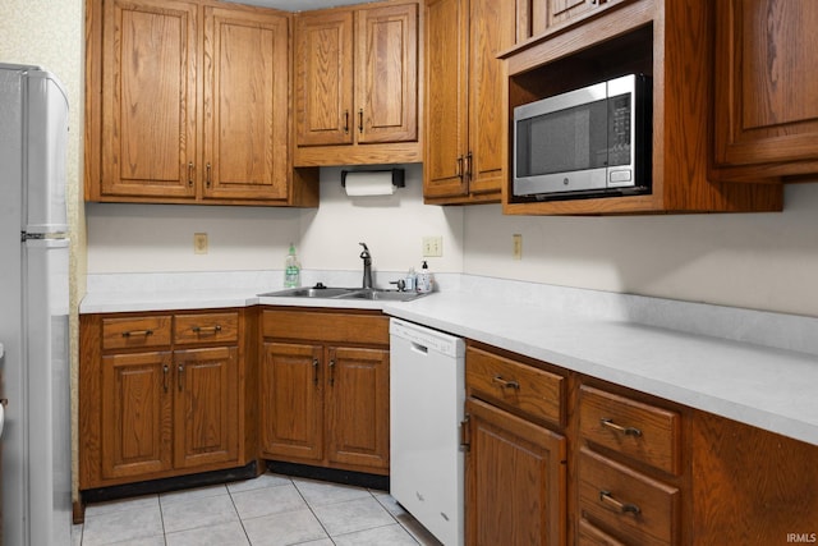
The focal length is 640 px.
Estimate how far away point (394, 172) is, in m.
3.291
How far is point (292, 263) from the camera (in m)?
3.479
